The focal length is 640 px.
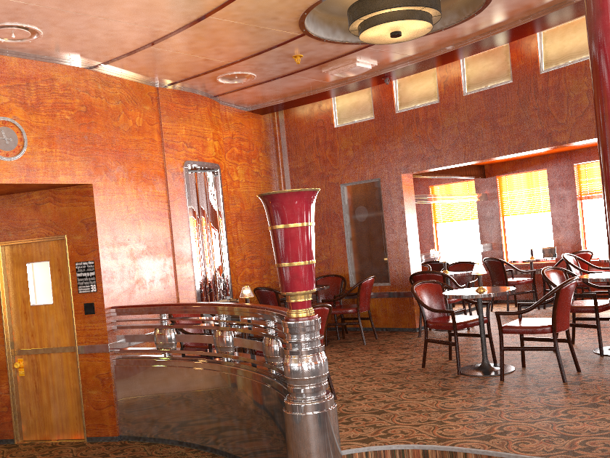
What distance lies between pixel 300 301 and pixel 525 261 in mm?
6421

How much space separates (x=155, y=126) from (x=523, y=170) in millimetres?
5901

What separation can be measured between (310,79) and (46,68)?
303 cm

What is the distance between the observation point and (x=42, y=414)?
20.8 ft

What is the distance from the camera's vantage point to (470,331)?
7985mm

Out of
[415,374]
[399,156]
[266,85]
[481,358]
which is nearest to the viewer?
[415,374]

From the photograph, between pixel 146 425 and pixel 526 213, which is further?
pixel 526 213

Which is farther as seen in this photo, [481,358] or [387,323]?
[387,323]

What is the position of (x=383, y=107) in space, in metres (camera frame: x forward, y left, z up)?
(8.50, -1.03, 1.60)

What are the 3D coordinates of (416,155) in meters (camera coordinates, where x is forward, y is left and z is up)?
(8.20, -1.41, 0.93)

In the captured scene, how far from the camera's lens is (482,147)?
24.7 feet

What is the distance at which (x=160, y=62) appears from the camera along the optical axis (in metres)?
6.37

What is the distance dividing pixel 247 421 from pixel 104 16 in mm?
3333

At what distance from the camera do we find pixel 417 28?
220 inches

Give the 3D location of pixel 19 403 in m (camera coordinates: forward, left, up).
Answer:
(6.38, 2.85, -1.74)

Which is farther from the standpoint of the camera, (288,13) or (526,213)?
(526,213)

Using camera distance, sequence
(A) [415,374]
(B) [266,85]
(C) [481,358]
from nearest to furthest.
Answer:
(A) [415,374] → (C) [481,358] → (B) [266,85]

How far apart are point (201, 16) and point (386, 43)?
5.64ft

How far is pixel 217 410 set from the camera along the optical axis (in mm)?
5340

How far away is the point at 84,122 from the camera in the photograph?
6.09 m

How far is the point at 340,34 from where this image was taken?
6.26 metres

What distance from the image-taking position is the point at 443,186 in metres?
9.47

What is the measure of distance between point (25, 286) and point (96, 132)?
66.5 inches
